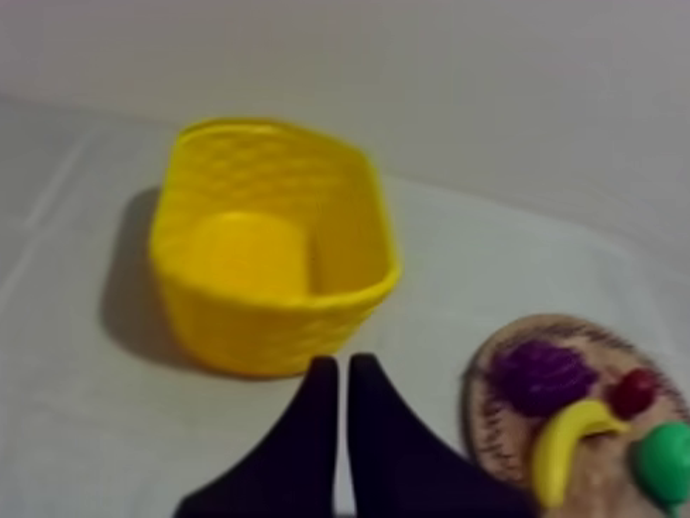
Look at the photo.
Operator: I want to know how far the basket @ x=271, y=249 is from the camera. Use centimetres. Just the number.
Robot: 56.4
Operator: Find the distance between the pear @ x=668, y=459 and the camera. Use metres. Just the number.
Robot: 0.431
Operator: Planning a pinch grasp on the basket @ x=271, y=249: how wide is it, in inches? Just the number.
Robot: 7.6
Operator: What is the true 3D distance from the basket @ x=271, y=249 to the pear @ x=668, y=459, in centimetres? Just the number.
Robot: 45.9
